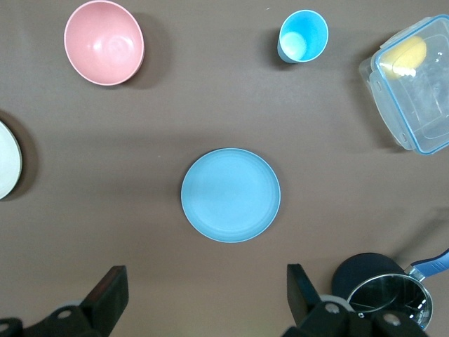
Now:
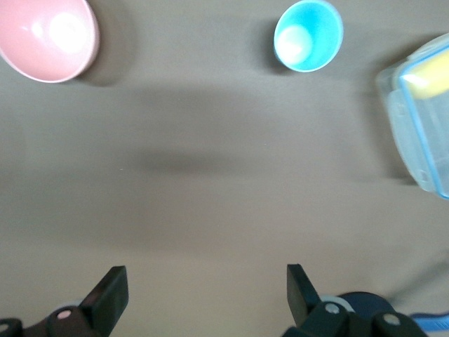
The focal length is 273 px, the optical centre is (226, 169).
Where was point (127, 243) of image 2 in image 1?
[164, 222]
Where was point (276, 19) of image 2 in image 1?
[277, 28]
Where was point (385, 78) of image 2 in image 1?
[365, 67]
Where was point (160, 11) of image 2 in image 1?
[189, 29]
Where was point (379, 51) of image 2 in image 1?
[358, 47]
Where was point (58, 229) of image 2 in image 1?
[105, 214]
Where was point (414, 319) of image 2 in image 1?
[414, 268]
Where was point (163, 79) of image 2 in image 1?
[193, 80]
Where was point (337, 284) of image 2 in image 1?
[347, 247]
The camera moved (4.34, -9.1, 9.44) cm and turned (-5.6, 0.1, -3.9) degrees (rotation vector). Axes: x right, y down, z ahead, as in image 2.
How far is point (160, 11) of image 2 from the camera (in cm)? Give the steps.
Same point in image 1: (189, 29)
Lens distortion: small
Without the rotation = (189, 29) rotated by (5.6, -0.1, 3.9) degrees = (197, -9)
Shift in x = 197 - 160 = 37 px
Pixels from centre = 197 - 226 = -29 px
Depth = (focal length * move right - pixels from centre * move ahead) / shift = (273 * 4.34 - (-29) * 9.44) / 37 = (1184.82 - (-273.76)) / 37 = 1458.58 / 37 = 39.4 cm
